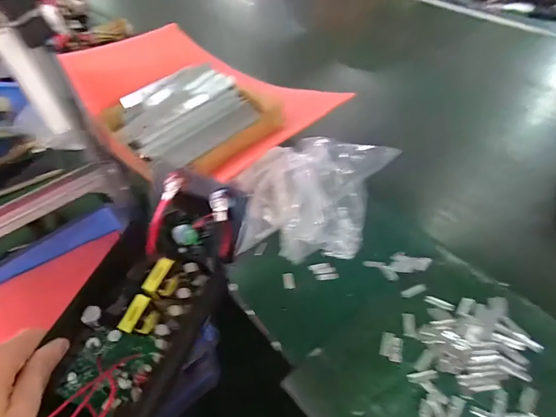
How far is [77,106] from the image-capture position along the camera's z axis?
2.024ft

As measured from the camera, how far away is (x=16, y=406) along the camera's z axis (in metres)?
0.217

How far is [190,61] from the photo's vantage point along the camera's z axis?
82.7 centimetres

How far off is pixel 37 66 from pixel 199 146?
26.5 cm

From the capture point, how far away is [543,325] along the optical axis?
16.08 inches

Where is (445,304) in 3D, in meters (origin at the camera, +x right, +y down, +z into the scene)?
(0.219, 0.128, 0.442)

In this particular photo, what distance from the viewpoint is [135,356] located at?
1.019ft

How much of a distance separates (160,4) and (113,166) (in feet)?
7.270

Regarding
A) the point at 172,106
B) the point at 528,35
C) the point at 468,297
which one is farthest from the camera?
the point at 528,35

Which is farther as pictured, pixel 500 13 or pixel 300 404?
pixel 500 13

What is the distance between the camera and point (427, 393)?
37.1 cm

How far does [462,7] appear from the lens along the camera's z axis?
1.079 meters

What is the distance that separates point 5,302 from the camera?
0.710 metres

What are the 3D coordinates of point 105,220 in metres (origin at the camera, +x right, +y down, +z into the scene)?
(-0.398, 0.034, 0.798)

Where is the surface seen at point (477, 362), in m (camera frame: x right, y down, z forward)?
(0.236, 0.184, 0.392)

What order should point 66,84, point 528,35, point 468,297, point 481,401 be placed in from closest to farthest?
point 481,401, point 468,297, point 66,84, point 528,35

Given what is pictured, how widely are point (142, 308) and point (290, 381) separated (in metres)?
0.210

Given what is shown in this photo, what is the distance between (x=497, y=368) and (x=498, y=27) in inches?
39.56

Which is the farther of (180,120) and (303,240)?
(180,120)

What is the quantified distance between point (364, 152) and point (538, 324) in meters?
0.310

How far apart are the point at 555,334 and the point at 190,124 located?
608 millimetres

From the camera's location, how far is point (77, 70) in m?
0.731

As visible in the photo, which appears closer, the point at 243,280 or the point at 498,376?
the point at 498,376
